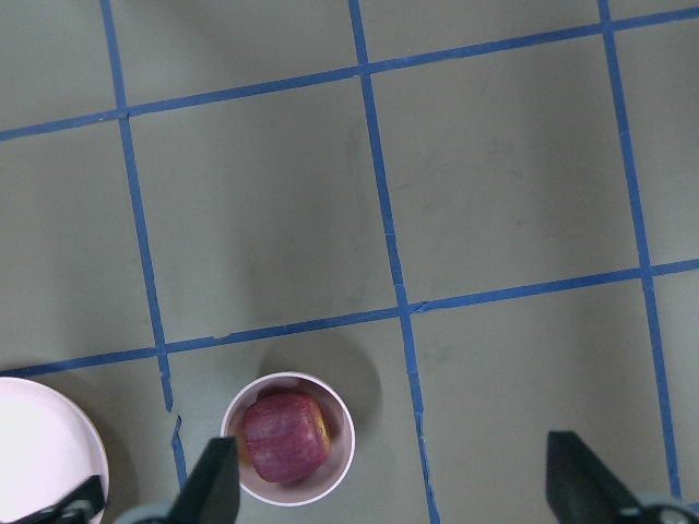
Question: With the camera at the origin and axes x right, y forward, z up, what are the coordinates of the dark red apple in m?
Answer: (-0.054, 0.437, -0.151)

